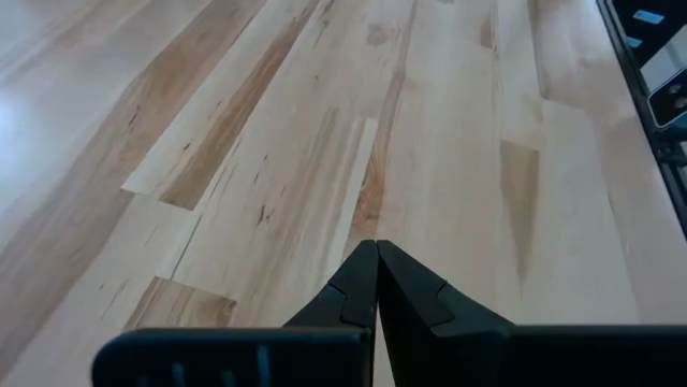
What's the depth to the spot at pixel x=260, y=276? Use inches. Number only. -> 7.1
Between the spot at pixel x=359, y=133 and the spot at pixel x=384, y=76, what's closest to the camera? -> spot at pixel x=359, y=133
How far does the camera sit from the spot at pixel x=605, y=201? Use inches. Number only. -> 9.8
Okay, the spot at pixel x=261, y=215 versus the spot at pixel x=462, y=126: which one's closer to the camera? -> spot at pixel x=261, y=215
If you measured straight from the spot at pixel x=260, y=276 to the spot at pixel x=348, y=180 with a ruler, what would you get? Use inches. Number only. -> 3.2
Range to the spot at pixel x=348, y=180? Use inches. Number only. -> 8.8
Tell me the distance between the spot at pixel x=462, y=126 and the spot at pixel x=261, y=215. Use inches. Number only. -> 6.6
